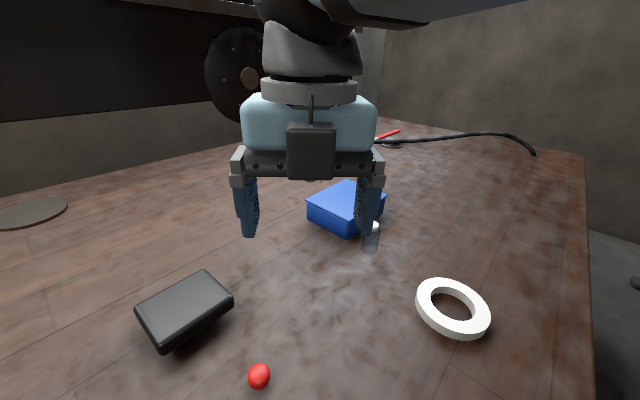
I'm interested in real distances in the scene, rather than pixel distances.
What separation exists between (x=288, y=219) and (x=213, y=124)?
1193mm

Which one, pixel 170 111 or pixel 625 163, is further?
pixel 625 163

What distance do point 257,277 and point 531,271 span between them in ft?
1.908

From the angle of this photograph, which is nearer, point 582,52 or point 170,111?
point 170,111

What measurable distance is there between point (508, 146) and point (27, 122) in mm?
2168

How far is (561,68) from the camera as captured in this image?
1.938 metres

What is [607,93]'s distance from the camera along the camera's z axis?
1.835m

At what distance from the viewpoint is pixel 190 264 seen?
556 millimetres

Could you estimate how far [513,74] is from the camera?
2.125 metres

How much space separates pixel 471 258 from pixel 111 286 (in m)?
0.742

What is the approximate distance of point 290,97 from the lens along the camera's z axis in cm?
16.7

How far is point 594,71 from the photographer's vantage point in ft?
6.034

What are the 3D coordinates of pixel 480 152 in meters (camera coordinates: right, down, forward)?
(0.775, -0.229, 1.285)

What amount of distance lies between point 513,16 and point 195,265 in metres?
2.720

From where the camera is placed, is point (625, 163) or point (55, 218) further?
point (625, 163)

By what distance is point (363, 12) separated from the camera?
112mm

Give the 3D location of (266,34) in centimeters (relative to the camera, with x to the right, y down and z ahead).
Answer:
(-3.3, -10.1, 16.2)

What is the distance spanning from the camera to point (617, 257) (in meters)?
1.851

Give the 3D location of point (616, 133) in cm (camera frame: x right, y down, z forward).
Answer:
(208.7, -46.8, 187.2)

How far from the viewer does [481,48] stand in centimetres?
220.1

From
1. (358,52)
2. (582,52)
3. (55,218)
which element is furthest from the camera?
(582,52)

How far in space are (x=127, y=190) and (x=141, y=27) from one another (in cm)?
60.1

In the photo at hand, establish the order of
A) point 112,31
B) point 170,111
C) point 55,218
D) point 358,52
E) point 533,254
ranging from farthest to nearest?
point 170,111, point 112,31, point 55,218, point 533,254, point 358,52
